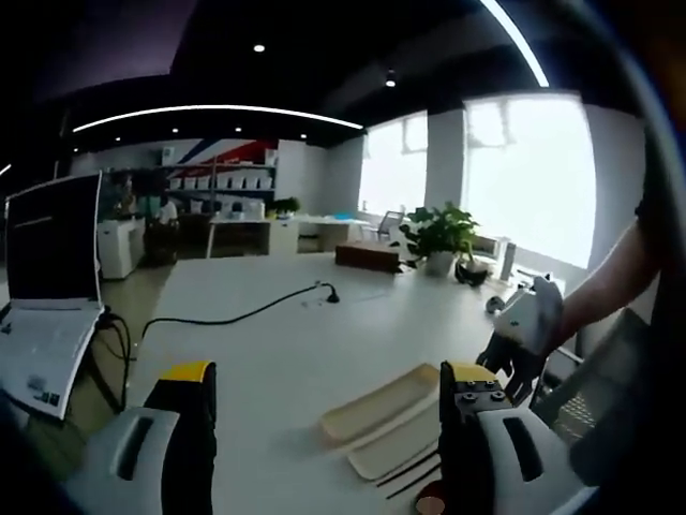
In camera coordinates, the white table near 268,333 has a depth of 1.6 feet.
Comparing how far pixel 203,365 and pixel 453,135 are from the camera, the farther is pixel 453,135.
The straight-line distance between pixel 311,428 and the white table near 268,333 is 0.9 feet.
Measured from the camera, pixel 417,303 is 2.3 feet away.
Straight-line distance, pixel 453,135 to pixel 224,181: 15.9 feet.
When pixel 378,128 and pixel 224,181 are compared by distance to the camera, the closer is pixel 378,128.
